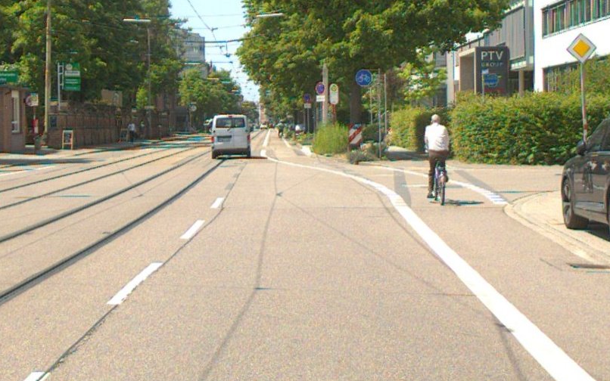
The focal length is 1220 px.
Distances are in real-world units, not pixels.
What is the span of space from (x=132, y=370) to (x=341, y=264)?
6182mm

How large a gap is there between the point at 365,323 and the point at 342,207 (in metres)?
12.6

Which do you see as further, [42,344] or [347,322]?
[347,322]

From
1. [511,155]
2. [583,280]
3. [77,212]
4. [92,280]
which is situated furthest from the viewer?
[511,155]

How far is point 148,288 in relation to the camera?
11387 millimetres

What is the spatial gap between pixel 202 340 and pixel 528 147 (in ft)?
99.4

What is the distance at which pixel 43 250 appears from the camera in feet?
48.5

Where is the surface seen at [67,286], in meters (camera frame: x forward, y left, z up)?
(11.59, 2.25, -0.86)

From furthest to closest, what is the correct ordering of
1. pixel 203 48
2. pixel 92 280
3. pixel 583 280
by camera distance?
pixel 203 48 > pixel 583 280 > pixel 92 280

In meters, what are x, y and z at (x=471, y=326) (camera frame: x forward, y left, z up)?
(9.81, -1.32, -1.02)

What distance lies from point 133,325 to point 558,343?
318 centimetres

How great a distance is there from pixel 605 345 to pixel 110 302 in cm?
417

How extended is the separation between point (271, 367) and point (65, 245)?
8198mm

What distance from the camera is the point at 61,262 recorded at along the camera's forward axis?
542 inches

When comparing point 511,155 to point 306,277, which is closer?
point 306,277

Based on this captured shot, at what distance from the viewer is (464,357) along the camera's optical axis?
8449 millimetres

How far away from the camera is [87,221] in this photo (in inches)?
762

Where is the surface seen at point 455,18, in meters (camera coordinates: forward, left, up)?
(54.85, -6.79, 7.37)

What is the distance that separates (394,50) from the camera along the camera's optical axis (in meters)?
50.4

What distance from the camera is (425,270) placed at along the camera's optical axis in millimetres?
13263

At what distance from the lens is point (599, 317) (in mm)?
10303

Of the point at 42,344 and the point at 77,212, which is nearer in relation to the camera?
the point at 42,344

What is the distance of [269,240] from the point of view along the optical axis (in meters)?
16.2
